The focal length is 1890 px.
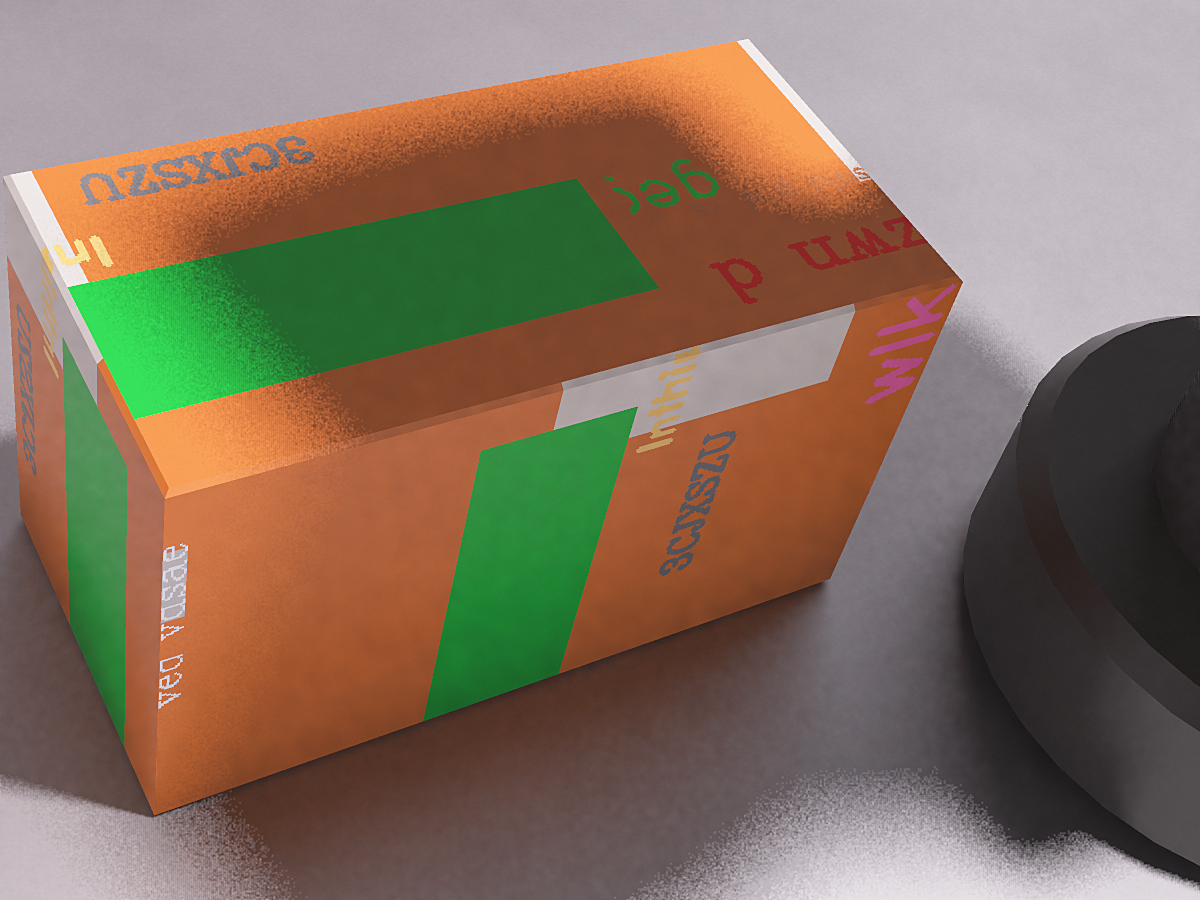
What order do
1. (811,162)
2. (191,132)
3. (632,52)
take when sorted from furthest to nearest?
1. (632,52)
2. (191,132)
3. (811,162)

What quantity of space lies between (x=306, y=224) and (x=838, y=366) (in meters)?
0.081

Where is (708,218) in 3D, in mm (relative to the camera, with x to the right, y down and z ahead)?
(16, -34, 277)

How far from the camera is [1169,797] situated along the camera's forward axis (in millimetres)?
296

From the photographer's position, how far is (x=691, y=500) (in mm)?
287

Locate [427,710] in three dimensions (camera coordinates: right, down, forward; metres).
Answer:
(-0.027, 0.041, 0.294)

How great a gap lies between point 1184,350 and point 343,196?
0.160 meters

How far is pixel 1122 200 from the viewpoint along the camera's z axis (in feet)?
1.397

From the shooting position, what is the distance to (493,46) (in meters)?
0.420

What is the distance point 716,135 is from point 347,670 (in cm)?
9.9

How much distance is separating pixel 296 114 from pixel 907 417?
140 millimetres

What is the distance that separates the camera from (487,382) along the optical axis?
0.246 m

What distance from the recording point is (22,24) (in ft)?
1.291

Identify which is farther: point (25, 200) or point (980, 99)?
point (980, 99)

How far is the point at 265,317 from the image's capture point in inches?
9.70

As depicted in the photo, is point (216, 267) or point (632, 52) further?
point (632, 52)

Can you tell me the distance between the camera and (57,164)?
14.44 inches
